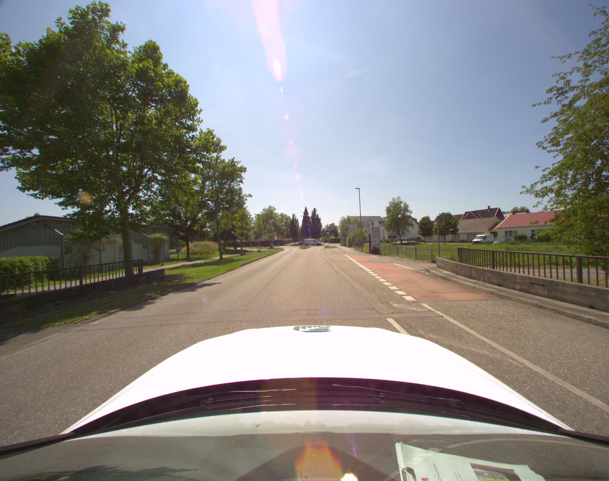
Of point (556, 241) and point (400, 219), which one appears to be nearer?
point (556, 241)

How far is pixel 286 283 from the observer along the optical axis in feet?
27.1

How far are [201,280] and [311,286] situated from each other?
5561 millimetres

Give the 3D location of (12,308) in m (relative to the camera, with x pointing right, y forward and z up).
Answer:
(-6.83, 5.24, -1.59)

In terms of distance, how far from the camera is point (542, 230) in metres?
6.32

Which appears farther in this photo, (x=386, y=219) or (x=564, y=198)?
(x=386, y=219)

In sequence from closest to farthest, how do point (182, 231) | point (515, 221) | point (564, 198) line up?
point (564, 198) < point (182, 231) < point (515, 221)

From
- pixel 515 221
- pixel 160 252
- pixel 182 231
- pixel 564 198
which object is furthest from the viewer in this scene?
pixel 515 221

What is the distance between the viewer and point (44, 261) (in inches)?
554

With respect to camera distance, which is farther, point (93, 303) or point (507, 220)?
point (507, 220)

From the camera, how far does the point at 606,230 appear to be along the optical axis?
6.47 m

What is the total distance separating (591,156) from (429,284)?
6.38m

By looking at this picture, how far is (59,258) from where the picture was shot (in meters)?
15.4

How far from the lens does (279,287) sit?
24.7 ft

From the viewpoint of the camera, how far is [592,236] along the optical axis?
6879mm

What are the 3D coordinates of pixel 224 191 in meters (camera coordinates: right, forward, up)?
(-9.77, 26.55, 5.52)

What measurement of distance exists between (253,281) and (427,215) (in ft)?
221

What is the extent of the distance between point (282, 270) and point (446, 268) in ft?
24.9

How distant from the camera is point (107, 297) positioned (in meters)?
6.96

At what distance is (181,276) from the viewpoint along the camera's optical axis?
11356 millimetres

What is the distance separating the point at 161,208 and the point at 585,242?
21.5m

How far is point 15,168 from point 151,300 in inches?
351

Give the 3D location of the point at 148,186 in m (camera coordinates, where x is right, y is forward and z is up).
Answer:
(-10.27, 14.56, 3.31)
